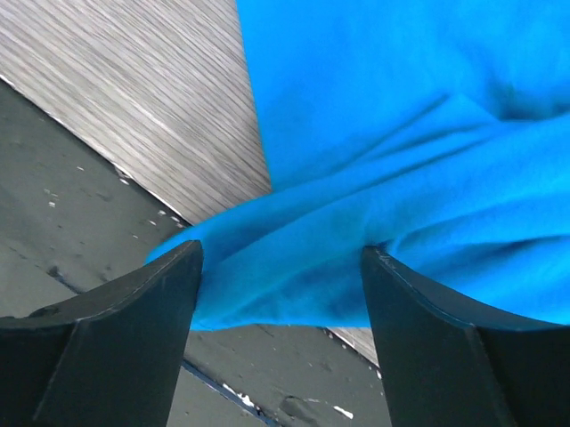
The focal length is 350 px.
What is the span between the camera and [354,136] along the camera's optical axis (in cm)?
15.9

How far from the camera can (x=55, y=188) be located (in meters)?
0.163

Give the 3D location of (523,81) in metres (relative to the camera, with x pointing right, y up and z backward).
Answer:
(0.109, 0.061, -0.159)

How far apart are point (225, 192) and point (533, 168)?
0.127m

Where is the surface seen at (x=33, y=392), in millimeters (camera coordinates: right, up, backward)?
(-42, -30, -57)

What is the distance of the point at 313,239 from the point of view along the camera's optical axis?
0.136 m

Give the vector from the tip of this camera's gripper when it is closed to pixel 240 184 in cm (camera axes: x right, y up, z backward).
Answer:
(-1.9, 3.2, -1.7)

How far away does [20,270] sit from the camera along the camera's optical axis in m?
0.170

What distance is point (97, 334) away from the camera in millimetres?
70

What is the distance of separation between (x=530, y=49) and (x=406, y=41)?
57mm

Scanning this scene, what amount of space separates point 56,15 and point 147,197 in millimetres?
87

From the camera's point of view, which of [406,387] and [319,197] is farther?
[319,197]

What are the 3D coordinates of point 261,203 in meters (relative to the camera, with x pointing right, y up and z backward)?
(-0.011, 0.004, -0.149)

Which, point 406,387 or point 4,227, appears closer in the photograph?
point 406,387

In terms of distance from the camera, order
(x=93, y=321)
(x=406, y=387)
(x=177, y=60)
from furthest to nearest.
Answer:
(x=177, y=60) → (x=406, y=387) → (x=93, y=321)

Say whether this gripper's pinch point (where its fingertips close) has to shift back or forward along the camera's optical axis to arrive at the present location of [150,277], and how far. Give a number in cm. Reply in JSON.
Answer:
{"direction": "back", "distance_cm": 4.8}

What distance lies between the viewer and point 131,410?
8.8 centimetres

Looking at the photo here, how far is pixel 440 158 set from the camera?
5.44 inches

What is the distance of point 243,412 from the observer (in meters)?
0.188

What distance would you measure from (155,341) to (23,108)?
0.129 meters

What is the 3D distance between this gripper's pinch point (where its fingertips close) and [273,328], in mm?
52

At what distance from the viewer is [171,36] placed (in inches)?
6.01

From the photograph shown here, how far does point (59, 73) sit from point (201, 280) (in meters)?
0.112

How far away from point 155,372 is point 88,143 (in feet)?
0.366

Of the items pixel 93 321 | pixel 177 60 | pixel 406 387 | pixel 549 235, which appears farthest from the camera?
pixel 177 60

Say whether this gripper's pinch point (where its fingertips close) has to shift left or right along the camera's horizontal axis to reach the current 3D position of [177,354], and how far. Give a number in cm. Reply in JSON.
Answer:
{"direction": "left", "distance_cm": 3.5}

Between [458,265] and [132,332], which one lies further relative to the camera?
[458,265]
